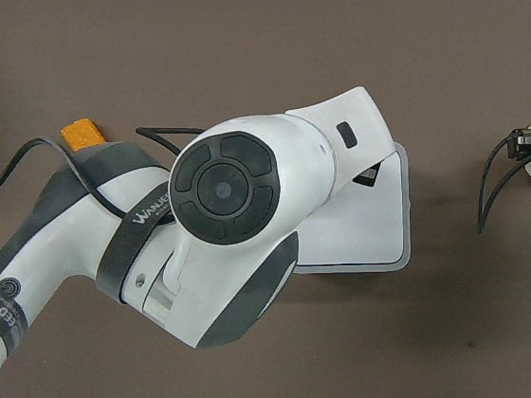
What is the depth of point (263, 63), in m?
0.88
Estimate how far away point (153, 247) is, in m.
0.44
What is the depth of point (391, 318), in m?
0.84
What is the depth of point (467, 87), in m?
0.87
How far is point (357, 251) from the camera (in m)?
0.73
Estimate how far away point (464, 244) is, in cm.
84.8
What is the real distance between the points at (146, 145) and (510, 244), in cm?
49.8
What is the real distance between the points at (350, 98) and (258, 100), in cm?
37.0
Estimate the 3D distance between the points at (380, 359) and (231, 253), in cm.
48.1
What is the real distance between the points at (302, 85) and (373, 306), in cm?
30.7
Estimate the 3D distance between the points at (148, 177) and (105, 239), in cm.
5.2
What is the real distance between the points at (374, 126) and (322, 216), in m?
0.22
